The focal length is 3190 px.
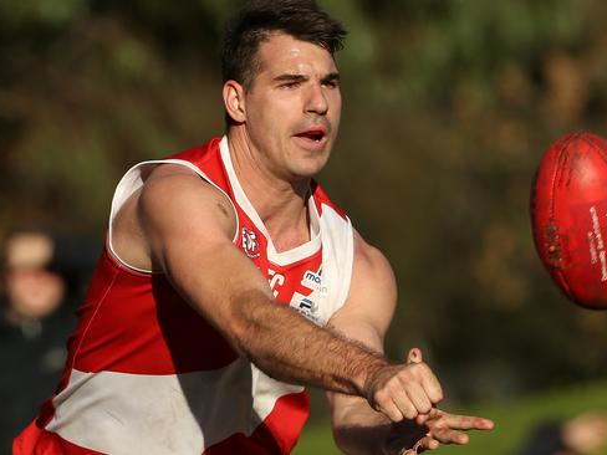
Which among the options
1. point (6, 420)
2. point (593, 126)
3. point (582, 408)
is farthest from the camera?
point (593, 126)

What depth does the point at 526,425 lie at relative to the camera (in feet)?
92.2

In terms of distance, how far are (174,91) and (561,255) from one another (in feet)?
75.2

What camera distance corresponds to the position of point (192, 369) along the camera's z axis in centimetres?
1034

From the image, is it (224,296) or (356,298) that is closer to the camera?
(224,296)

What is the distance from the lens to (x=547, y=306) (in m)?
45.5

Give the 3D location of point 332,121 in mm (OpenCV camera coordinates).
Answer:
(92, -334, 10015)

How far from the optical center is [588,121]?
46178 mm

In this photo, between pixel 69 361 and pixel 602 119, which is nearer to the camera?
pixel 69 361

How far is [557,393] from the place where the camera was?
37.9m

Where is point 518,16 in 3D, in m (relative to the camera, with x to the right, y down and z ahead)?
(2.13, -2.09, 31.64)

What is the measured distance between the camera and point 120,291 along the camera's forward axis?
10.2 m

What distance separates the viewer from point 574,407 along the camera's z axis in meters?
30.1

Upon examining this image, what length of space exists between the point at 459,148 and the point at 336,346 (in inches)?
1397

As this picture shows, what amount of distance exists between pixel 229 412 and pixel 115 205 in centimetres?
85

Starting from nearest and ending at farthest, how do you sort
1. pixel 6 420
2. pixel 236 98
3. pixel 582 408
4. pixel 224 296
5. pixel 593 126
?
pixel 224 296, pixel 236 98, pixel 6 420, pixel 582 408, pixel 593 126

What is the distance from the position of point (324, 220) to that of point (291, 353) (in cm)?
257

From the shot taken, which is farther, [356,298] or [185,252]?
[356,298]

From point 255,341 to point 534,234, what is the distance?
120 inches

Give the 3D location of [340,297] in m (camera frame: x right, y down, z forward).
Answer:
(0.12, 0.24, 10.76)

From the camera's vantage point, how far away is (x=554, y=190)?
1126 centimetres

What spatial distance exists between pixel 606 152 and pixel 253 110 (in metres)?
1.73

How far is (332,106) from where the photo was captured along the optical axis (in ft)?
32.9
